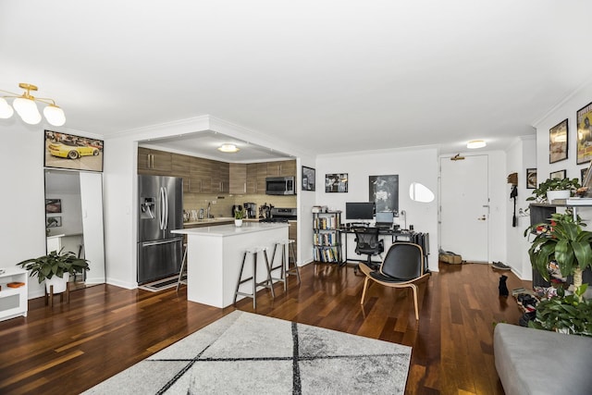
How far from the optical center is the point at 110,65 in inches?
91.1

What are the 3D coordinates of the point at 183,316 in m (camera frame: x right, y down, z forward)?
(-1.33, 1.41, 3.41)

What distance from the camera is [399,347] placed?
107 inches

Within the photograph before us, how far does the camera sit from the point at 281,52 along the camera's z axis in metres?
2.11

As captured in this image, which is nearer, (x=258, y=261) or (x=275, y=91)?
(x=275, y=91)

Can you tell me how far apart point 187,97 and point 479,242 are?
6.46m

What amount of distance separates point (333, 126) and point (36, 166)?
13.9ft

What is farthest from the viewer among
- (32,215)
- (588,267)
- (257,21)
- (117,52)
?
(32,215)

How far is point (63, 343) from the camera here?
2.76 m

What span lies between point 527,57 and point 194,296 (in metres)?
4.32

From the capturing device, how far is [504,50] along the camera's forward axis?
2.09m

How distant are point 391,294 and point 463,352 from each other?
1.66 metres

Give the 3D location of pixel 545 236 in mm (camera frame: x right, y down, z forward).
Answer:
(2057, 321, 2385)

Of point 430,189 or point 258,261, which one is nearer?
point 258,261

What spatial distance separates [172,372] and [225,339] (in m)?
0.63

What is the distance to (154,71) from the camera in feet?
7.98

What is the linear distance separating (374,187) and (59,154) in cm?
556

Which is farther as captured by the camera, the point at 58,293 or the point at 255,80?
the point at 58,293

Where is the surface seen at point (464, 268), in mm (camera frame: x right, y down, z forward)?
(3390, 1430, 5805)

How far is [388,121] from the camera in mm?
3953

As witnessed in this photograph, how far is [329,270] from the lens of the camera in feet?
18.9

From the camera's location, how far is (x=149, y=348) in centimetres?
269

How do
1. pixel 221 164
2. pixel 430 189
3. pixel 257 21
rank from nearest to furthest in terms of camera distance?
pixel 257 21, pixel 430 189, pixel 221 164
